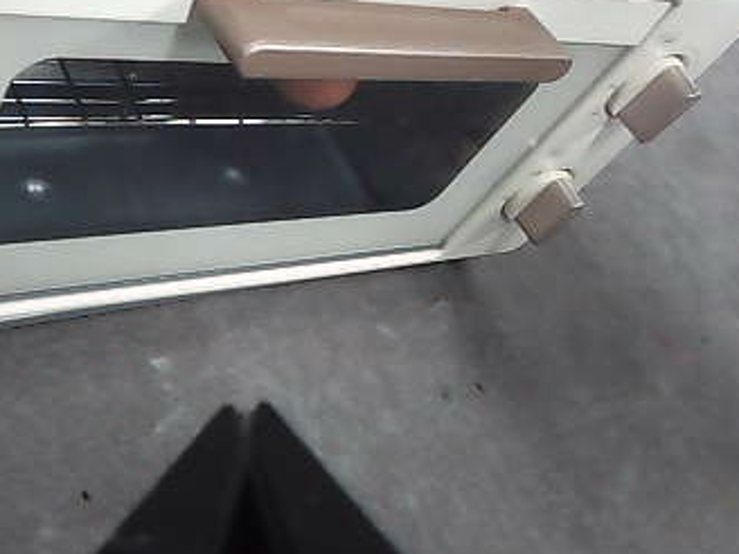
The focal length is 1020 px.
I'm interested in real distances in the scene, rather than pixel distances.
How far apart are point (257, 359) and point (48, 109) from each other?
14.3cm

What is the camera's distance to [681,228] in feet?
2.375

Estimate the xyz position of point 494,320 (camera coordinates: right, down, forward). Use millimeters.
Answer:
(65, 23, 557)

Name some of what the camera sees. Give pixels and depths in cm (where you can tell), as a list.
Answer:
- egg (316, 91)
- tan door handle (388, 39): 28.9 cm

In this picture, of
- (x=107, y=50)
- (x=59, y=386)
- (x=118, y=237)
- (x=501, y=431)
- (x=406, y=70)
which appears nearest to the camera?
(x=107, y=50)

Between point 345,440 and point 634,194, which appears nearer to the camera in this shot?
point 345,440

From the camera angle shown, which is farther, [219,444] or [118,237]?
[118,237]

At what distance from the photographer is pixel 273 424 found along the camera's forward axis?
110 millimetres

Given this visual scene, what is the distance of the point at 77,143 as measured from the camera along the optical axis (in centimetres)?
43.0

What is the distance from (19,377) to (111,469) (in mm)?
50

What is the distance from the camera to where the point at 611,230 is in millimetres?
675

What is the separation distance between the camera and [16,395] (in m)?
0.379

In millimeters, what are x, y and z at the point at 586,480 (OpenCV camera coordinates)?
(103, 97, 520)

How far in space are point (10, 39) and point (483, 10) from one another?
0.157 meters

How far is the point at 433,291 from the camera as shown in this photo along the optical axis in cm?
54.5

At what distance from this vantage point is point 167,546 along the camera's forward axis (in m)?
0.088

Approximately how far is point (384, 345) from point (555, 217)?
101 mm

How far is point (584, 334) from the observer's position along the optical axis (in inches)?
23.32
